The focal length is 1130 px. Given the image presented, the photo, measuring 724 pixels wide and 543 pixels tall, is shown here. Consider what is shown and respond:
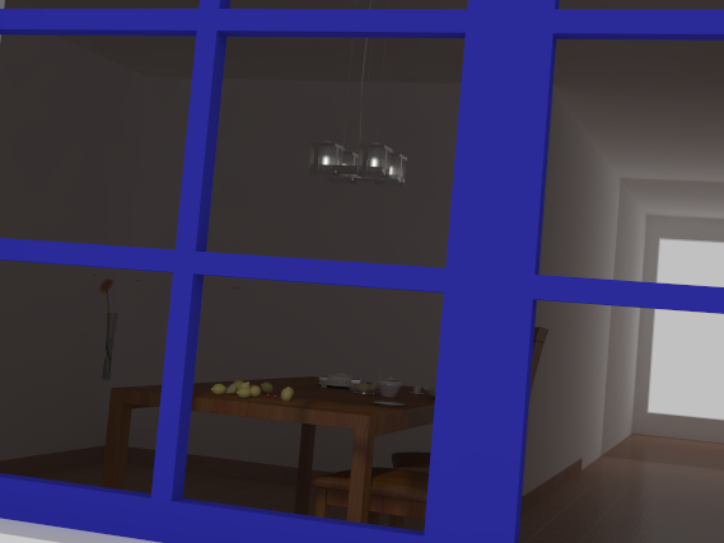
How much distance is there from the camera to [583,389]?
863 centimetres

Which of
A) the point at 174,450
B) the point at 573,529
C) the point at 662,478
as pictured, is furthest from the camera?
the point at 662,478

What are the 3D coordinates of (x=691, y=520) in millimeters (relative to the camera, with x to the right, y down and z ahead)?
(1967, 1488, 6685)

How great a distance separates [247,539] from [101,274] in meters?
5.81

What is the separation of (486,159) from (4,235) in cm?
520

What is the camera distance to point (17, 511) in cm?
161

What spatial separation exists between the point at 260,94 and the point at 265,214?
0.77 metres

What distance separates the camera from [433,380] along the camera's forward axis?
670 cm

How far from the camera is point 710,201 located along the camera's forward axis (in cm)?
1113

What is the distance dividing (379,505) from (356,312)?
10.4 ft

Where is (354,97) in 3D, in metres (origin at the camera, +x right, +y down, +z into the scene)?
(-0.05, -1.08, 6.98)

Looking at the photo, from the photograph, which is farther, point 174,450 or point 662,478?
point 662,478

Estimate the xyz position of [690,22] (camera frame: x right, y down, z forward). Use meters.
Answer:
(0.40, -0.30, 1.35)

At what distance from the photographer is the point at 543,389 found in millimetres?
6923

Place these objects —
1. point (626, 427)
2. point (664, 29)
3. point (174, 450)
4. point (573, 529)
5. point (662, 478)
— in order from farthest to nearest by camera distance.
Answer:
1. point (626, 427)
2. point (662, 478)
3. point (573, 529)
4. point (174, 450)
5. point (664, 29)

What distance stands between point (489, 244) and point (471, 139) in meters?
0.14

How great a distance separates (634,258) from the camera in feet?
38.5

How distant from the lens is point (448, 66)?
636 centimetres

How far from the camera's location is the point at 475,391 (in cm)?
141

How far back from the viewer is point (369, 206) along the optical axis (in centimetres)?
690

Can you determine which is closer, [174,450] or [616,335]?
[174,450]

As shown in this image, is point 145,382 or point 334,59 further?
point 145,382

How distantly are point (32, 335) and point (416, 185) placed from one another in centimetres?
239
